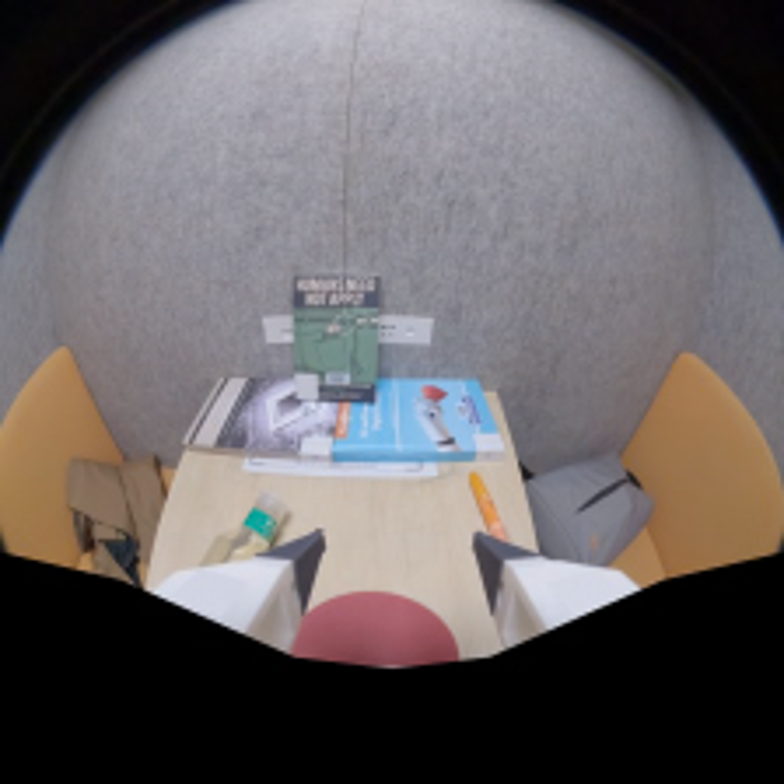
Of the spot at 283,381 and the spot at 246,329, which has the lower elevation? the spot at 283,381
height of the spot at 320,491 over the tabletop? approx. 0.0 centimeters
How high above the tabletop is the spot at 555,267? approx. 26.8 centimeters
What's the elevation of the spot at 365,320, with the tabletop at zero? approx. 15.9 centimeters
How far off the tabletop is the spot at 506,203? approx. 36.2 centimeters
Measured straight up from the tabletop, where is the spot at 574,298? approx. 21.7 centimeters
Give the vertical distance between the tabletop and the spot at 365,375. approx. 7.4 centimeters
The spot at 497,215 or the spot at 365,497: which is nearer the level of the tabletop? the spot at 365,497
